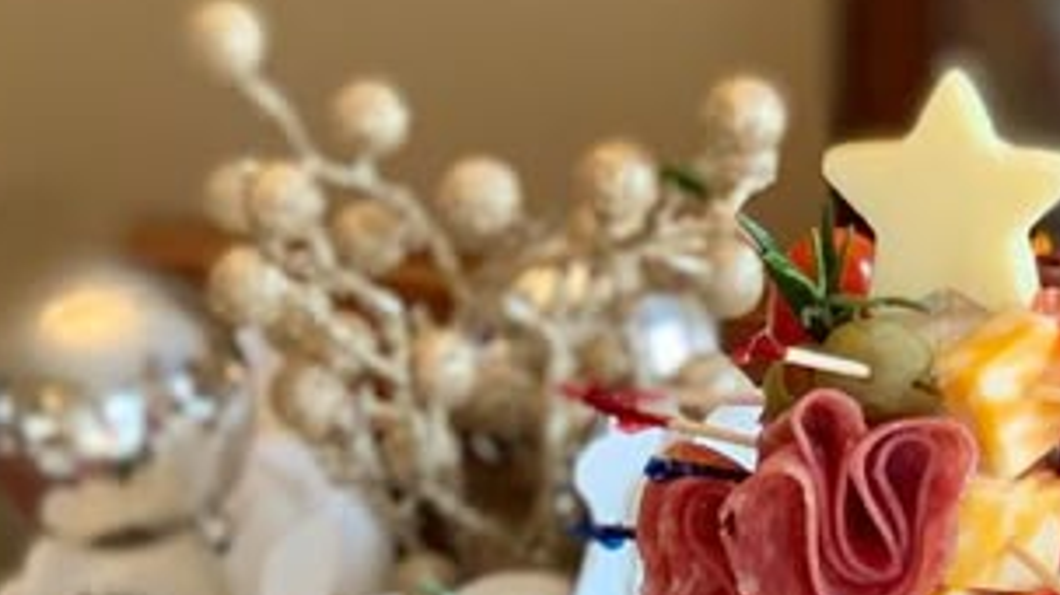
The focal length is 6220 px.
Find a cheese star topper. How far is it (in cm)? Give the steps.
Location: (953, 201)
Edges: (837, 145), (1037, 267)
Size in the image = √((1037 − 837)² + (267 − 145)²) = 234 px
True size ≈ 4.3 cm
Depth = focal length × true size / size in the image = 6220 × 4.3 / 234 = 114.3 cm
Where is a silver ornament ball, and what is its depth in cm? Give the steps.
Location: (113, 407)
Edges: (26, 299), (204, 519)
Size in the image = √((204 − 26)² + (519 − 299)²) = 283 px
True size ≈ 7.0 cm
Depth = focal length × true size / size in the image = 6220 × 7.0 / 283 = 153.9 cm
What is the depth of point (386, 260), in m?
1.442
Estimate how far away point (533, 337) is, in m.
1.432
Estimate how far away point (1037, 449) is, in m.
1.152
